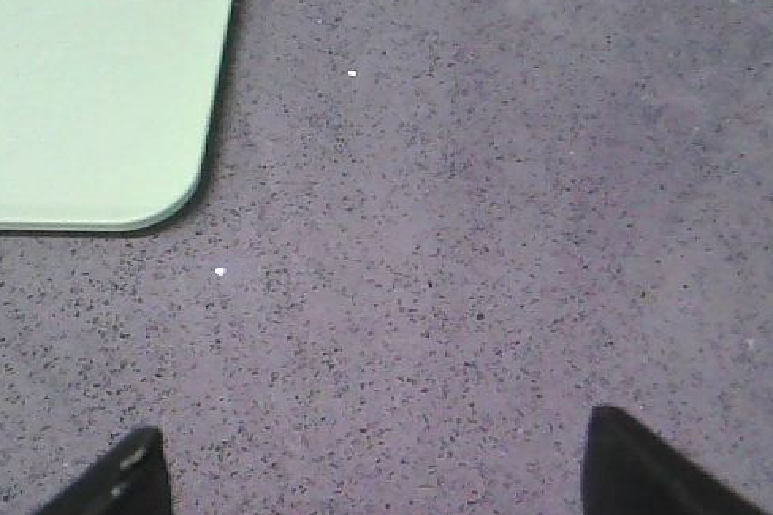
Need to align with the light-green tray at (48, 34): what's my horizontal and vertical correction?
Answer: Left 0.186 m / up 0.036 m.
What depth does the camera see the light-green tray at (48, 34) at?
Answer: 0.441 m.
